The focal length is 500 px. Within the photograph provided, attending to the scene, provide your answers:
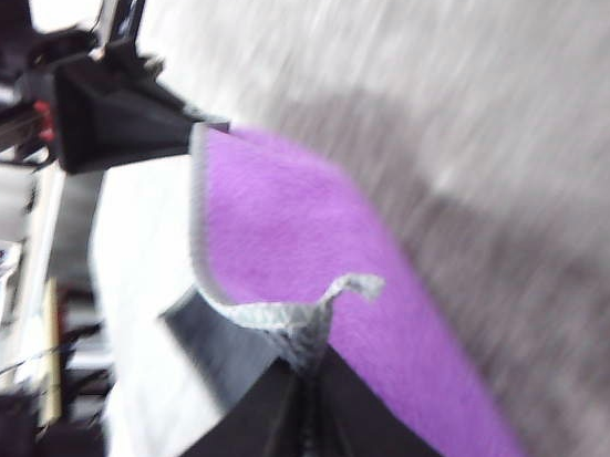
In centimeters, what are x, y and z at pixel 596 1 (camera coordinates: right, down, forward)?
(8.1, -6.3, 14.0)

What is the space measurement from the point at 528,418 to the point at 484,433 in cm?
1.2

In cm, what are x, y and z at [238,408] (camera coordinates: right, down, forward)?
(-1.2, 3.2, 8.9)

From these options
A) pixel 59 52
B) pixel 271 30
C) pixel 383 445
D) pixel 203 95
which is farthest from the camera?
pixel 203 95

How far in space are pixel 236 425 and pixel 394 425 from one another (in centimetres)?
2.6

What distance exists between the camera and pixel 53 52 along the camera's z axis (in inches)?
10.25

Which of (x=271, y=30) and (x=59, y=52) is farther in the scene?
(x=271, y=30)

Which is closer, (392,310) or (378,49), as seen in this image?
(392,310)

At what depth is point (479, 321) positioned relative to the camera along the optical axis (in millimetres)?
153

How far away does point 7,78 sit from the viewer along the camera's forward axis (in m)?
0.258

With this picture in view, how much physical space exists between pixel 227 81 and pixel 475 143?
0.267 metres

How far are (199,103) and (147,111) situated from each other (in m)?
0.206

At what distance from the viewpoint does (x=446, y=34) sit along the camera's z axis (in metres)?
0.190

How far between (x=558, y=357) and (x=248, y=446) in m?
0.093

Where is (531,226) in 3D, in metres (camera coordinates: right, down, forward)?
(0.065, -0.001, 0.144)

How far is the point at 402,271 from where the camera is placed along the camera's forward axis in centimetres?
17.8

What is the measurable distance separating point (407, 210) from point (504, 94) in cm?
5.2

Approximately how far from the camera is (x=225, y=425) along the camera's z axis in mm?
83

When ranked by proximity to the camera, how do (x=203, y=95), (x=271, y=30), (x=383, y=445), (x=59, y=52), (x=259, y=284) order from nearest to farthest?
(x=383, y=445), (x=259, y=284), (x=59, y=52), (x=271, y=30), (x=203, y=95)

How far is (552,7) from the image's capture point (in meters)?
0.152

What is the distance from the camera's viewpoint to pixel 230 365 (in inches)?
11.28

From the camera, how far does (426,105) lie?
191 millimetres

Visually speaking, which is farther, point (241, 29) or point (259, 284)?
point (241, 29)
